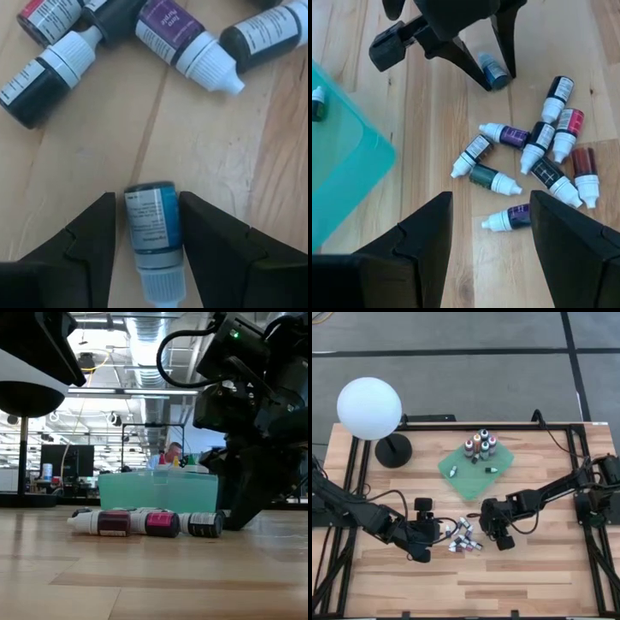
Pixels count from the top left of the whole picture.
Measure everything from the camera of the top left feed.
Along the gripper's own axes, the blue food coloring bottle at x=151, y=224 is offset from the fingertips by 0.0 cm to the right, 0.1 cm down and 1.3 cm back.
